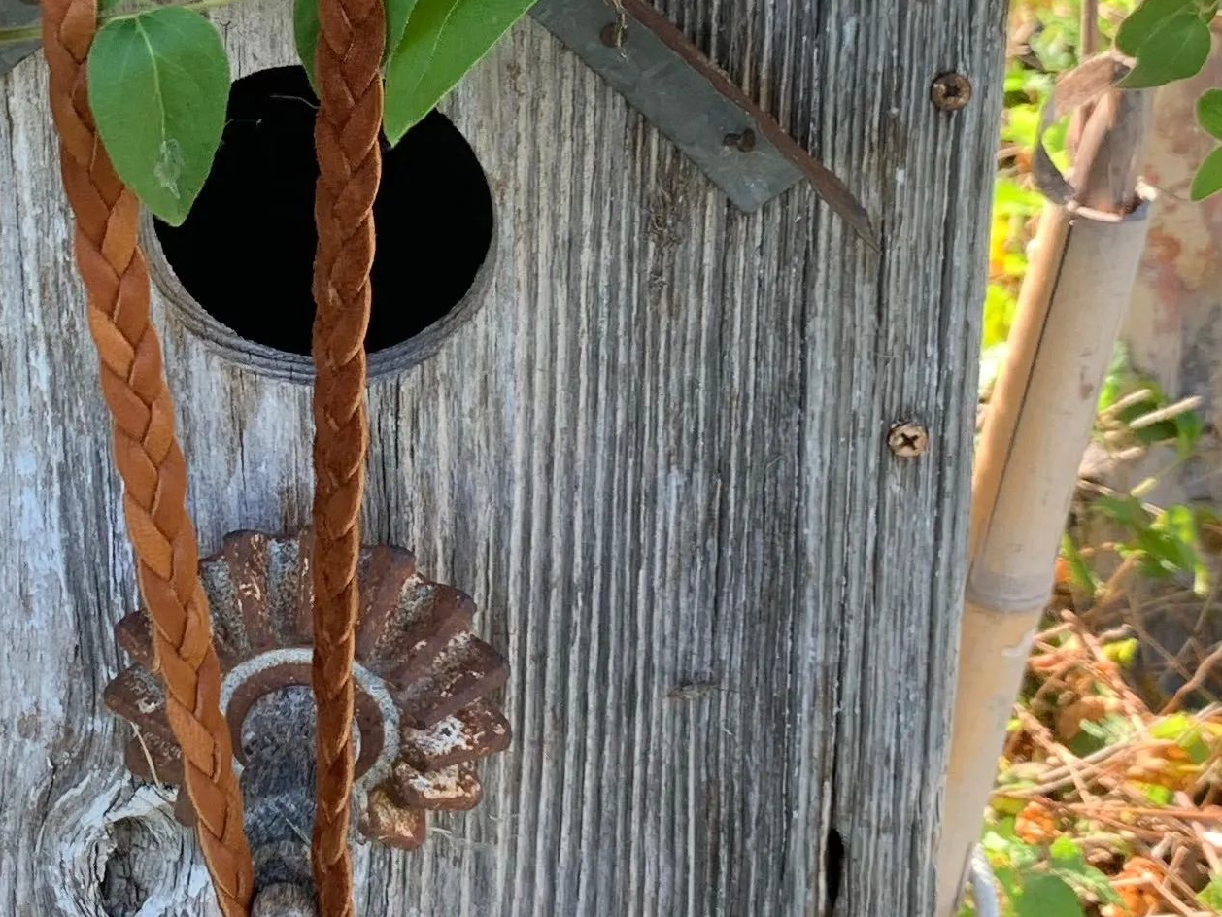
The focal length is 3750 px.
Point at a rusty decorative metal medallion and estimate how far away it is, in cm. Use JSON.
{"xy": [275, 693], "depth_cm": 55.9}
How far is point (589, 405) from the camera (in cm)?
54.4
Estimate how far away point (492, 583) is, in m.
0.558
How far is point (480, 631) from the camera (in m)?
0.560
